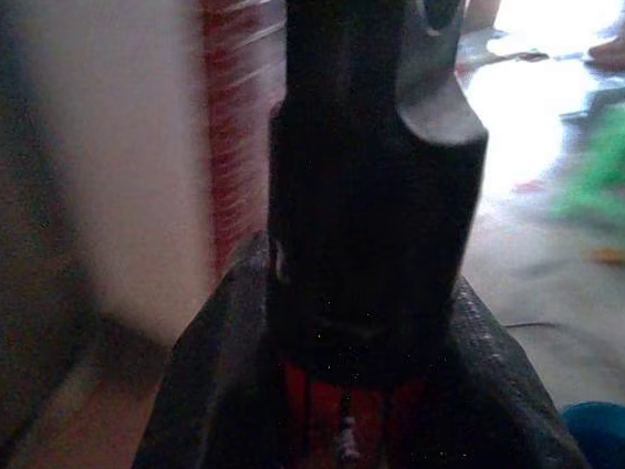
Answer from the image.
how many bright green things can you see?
just one
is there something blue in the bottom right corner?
yes, there is
Would point [59, 402] be more than 40 centimetres from the camera in this shot?
yes
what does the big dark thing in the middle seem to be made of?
looks like black plastic
So how far away from us is the spot at [342, 413] in this picture? (in centimetres)
6.2 centimetres
For point [271, 377] and point [211, 158], whose distance to the camera is larger?
point [211, 158]
please estimate depth for point [316, 466]
(in centimetres)
6.8 centimetres
